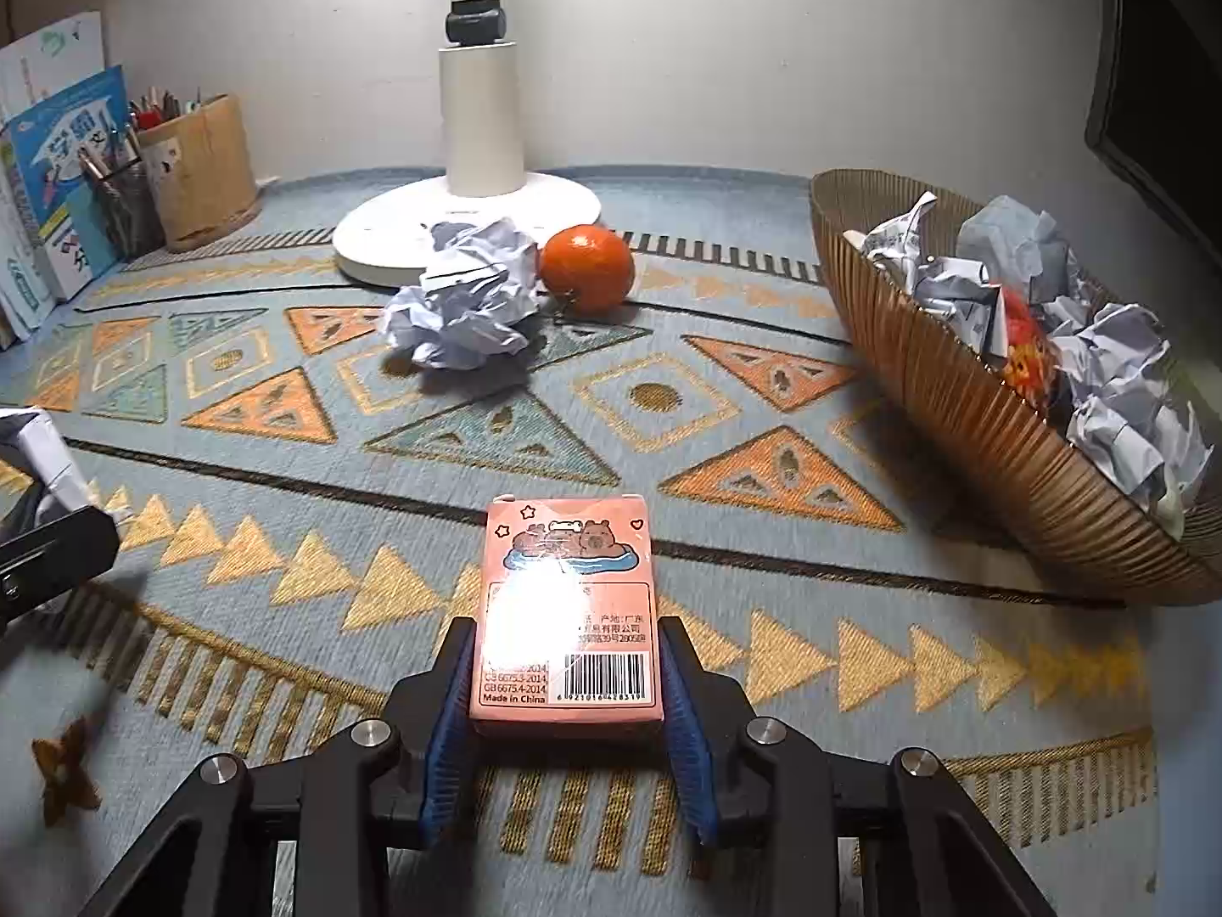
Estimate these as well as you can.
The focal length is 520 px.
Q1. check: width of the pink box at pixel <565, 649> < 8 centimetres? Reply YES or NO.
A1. YES

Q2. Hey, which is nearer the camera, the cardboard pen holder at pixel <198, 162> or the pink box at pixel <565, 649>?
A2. The pink box.

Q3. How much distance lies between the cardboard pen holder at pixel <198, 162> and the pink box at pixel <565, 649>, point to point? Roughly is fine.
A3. The distance is about 44 centimetres.

